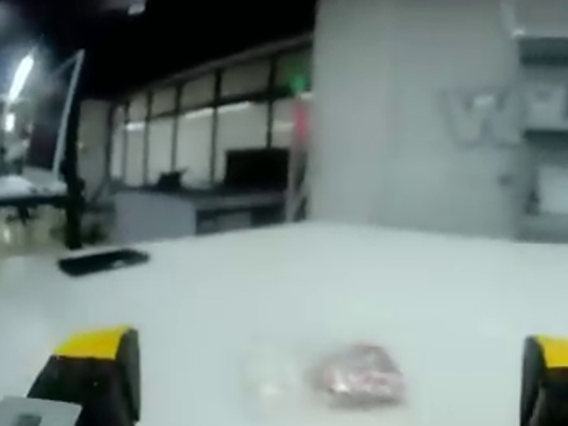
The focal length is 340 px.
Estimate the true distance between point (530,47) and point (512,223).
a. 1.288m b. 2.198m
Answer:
a.
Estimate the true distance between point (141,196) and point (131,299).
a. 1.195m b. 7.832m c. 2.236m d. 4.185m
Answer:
c.
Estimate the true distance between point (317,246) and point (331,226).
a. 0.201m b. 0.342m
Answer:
b.
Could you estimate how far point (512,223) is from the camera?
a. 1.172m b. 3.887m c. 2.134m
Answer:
c.
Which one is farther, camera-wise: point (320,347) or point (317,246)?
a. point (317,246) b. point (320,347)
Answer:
a.
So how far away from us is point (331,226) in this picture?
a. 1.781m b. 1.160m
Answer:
b.
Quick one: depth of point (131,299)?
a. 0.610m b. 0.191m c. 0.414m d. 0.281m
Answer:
c.
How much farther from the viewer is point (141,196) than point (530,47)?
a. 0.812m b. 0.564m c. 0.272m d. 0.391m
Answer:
a.
